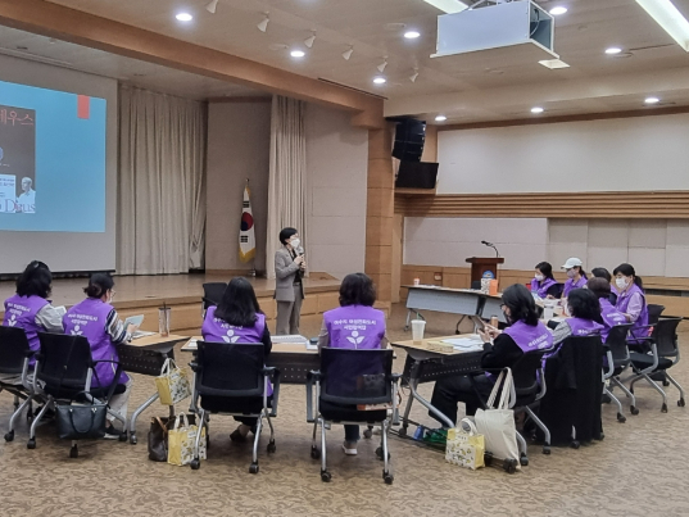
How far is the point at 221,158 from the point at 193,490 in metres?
10.1

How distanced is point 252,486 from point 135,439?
111 cm

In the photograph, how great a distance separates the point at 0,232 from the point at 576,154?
31.3ft

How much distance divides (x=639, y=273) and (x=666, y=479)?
8635 millimetres

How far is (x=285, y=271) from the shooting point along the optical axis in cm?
754

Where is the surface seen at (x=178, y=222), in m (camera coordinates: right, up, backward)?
(-3.25, 0.70, -13.19)

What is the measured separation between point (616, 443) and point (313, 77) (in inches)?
288

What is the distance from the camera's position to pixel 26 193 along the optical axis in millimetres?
9800

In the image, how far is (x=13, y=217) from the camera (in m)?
9.66

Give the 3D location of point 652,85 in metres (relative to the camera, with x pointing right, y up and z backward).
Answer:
(4.43, 2.50, -10.06)

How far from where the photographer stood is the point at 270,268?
12.4 metres

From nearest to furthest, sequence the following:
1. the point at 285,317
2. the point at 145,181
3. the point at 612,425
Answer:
the point at 612,425
the point at 285,317
the point at 145,181

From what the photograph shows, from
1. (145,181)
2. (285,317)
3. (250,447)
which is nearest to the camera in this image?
(250,447)

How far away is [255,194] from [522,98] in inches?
203

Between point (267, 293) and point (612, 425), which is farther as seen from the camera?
point (267, 293)

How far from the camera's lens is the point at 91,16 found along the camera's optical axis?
7.57 meters

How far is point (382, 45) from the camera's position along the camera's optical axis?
8.69m

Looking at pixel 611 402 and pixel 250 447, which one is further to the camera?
pixel 611 402

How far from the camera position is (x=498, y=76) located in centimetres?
1021

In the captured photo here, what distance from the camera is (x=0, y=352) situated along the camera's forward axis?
4536 millimetres

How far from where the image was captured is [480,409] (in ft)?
14.3

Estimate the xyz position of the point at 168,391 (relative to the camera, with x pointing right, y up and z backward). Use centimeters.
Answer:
(-110, -84, -422)

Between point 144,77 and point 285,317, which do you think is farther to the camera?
point 144,77
